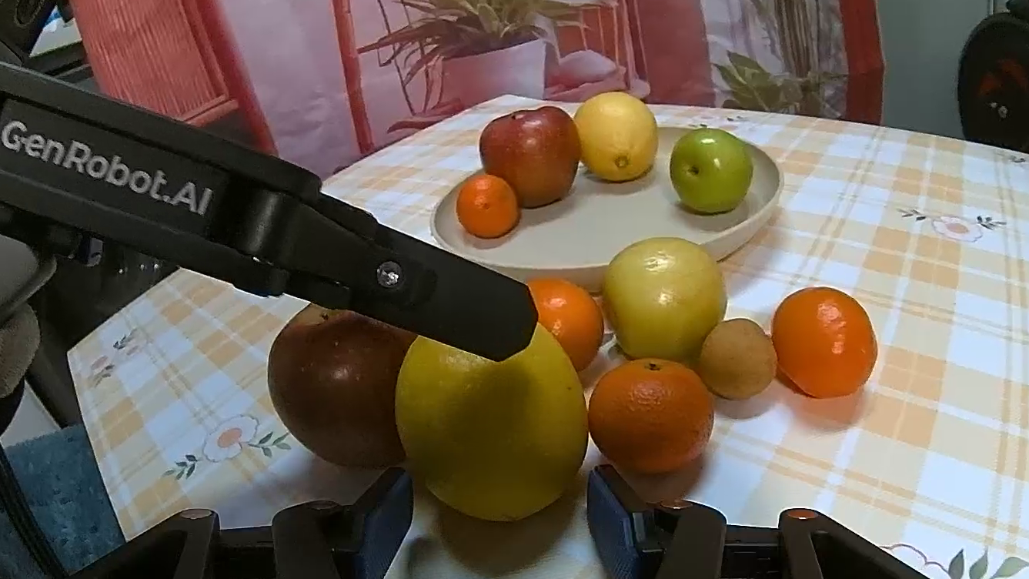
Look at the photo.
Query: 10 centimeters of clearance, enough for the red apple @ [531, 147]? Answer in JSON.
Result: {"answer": true}
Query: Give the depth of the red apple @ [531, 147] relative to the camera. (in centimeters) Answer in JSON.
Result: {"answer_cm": 31.1}
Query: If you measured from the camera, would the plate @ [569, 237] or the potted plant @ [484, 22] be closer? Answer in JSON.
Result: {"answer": "plate"}
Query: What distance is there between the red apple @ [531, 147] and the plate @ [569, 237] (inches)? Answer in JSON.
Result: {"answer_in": 2.2}
